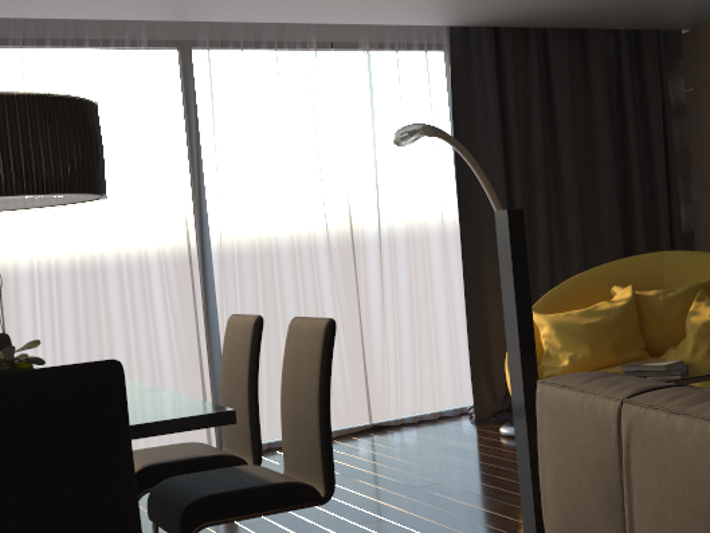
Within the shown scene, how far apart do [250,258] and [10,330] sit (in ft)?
4.80

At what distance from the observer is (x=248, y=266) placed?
282 inches

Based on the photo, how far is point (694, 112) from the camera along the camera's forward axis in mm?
8327

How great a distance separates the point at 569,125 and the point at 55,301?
353cm

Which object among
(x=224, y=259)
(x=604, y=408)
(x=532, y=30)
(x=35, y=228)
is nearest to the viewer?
(x=604, y=408)

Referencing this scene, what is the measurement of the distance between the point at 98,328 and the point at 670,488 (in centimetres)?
423

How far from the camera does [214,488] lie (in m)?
3.61

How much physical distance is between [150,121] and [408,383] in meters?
2.35

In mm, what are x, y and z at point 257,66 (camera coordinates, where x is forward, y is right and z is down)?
(7284, -595, -1224)

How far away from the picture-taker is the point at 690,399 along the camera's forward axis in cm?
324

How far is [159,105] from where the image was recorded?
6.95 metres

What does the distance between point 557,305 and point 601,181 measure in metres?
1.80

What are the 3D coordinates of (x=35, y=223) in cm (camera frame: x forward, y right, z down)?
(661, -176, -24)

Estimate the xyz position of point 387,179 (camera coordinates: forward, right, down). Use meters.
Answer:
(7.65, 0.21, -0.56)

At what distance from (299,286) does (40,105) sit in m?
3.87

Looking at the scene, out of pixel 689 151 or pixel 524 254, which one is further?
pixel 689 151

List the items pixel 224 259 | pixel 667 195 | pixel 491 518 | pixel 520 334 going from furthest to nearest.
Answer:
pixel 667 195
pixel 224 259
pixel 491 518
pixel 520 334

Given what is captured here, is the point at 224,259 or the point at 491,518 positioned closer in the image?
the point at 491,518

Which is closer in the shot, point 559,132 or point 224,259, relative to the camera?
point 224,259

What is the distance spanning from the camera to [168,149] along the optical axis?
6957 millimetres

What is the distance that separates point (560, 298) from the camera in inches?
258

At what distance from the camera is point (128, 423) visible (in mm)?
2898

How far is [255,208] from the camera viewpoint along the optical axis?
723 centimetres
